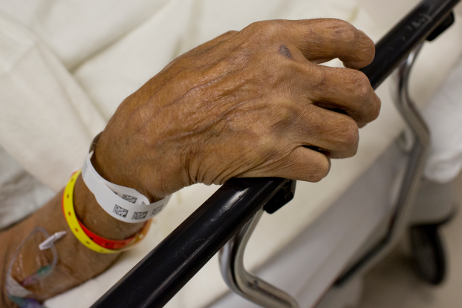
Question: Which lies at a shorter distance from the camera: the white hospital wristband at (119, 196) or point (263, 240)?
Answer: Between the white hospital wristband at (119, 196) and point (263, 240), the lens is nearest to the white hospital wristband at (119, 196).

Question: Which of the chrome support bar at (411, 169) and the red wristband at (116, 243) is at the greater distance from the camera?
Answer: Of the chrome support bar at (411, 169) and the red wristband at (116, 243), the one farther from the camera is the chrome support bar.

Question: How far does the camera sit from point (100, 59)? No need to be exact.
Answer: Seen from the camera, point (100, 59) lies at a depth of 40 centimetres.

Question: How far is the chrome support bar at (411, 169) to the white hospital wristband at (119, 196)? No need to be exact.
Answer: As the crow flies, the chrome support bar at (411, 169) to the white hospital wristband at (119, 196) is 25 centimetres.

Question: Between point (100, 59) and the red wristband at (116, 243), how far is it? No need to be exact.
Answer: The distance separating the red wristband at (116, 243) and point (100, 59) is roughly 16 centimetres.

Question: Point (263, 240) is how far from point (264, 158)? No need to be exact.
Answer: The distance separating point (264, 158) and point (263, 240) is roughly 12 centimetres.

